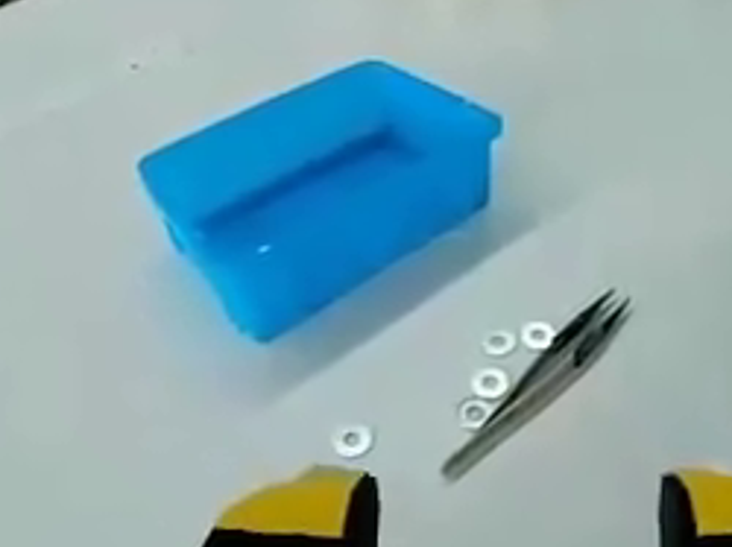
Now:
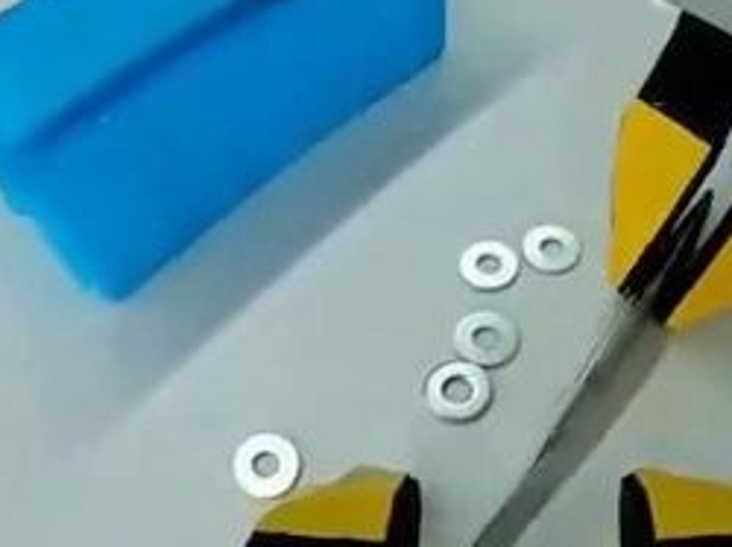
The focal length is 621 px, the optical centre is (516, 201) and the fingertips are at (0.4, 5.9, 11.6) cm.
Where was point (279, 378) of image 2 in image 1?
[366, 396]
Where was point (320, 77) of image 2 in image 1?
[406, 218]
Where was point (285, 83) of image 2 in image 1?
[384, 221]
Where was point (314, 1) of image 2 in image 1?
[402, 159]
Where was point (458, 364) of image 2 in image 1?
[475, 400]
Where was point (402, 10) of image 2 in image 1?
[460, 175]
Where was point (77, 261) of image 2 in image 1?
[238, 311]
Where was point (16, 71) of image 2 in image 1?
[195, 177]
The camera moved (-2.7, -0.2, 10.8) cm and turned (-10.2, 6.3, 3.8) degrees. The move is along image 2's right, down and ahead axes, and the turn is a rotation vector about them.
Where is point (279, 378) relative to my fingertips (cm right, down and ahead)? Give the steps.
Same point in image 1: (366, 396)
Lens distortion: large, but it has little effect on this depth
With the camera's turn undone = (366, 396) rotated by (10.2, -6.3, -3.8) degrees = (309, 295)
Disparity in y = 295 − 378 = -83 px
Pixels from centre = 295 − 201 = 94 px
Depth = (focal length × move down − pixels from centre × move ahead) ÷ disparity = (621 × (-0.2) − 94 × 10.8) ÷ (-83) = (-124.2 − 1015.2) ÷ (-83) = -1139.4 ÷ (-83) = 13.7 cm
Right of the camera ≈ -5.7 cm
Down from the camera ≈ 4.3 cm
From the fingertips = (right, down, depth) − fingertips = (-5.7, 4.3, 13.7) − (0.4, 5.9, 11.6) = (-6.1, -1.6, 2.1) cm
If I closed now, would that point be between the fingertips? no
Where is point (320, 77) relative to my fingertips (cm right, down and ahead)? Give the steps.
Same point in image 1: (406, 218)
Lens distortion: too large to triangulate
Estimated depth ≈ 18.3 cm
Right of the camera ≈ -6.1 cm
Down from the camera ≈ -3.8 cm
From the fingertips = (right, down, depth) − fingertips = (-6.1, -3.8, 18.3) − (0.4, 5.9, 11.6) = (-6.5, -9.7, 6.7) cm
If I closed now, would that point be between the fingertips? no
